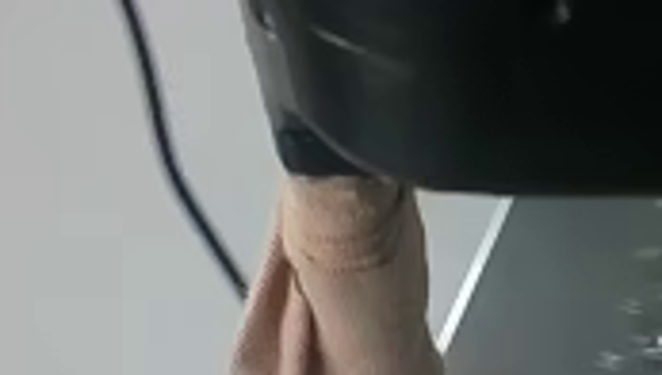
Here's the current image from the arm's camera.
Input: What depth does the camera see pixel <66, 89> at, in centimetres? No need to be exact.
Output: 42 centimetres
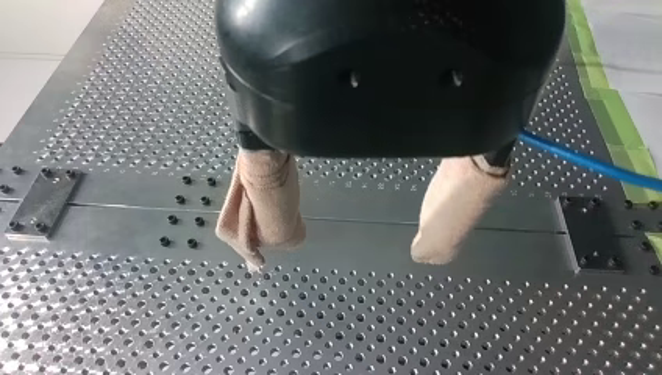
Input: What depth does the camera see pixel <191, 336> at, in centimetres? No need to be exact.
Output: 46 centimetres
